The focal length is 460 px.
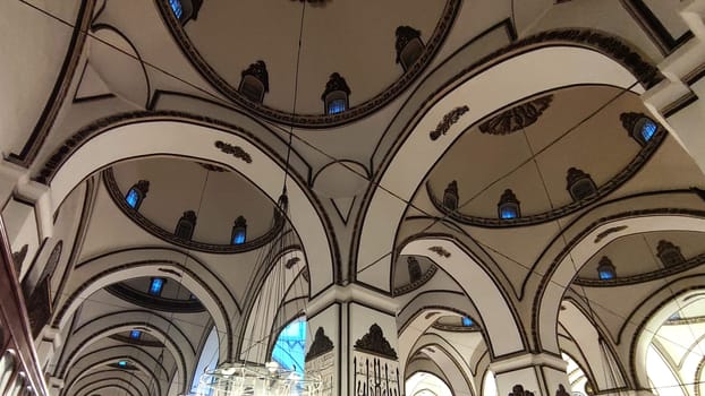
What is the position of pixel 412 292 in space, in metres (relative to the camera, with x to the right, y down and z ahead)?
(1.45, 2.31, 11.25)

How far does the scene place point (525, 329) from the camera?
8453mm

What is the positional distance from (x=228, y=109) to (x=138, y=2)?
70.8 inches

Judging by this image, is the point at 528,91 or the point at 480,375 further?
the point at 480,375

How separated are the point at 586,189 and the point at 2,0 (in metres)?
8.74

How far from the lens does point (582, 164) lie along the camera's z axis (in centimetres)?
859

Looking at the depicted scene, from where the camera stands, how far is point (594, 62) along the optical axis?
4754mm

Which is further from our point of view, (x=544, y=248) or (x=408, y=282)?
(x=408, y=282)

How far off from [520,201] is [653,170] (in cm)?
227

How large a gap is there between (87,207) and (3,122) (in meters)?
4.29

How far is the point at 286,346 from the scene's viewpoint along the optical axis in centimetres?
1234

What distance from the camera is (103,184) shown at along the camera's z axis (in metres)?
8.39

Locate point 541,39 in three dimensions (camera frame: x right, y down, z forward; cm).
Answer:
(204, -172, 499)

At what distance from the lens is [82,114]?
5391mm

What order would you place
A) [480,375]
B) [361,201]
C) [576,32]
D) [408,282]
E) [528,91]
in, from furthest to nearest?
1. [480,375]
2. [408,282]
3. [361,201]
4. [528,91]
5. [576,32]

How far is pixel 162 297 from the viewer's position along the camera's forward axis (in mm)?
12852

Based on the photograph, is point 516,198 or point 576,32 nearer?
point 576,32

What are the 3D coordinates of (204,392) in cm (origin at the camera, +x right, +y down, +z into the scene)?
(-149, 196, 464)

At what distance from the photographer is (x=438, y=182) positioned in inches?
339

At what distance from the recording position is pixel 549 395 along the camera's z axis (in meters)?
7.79

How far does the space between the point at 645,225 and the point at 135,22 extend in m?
8.66

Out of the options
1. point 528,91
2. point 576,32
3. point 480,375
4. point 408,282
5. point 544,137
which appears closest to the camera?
point 576,32

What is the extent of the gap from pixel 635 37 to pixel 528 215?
5315 mm
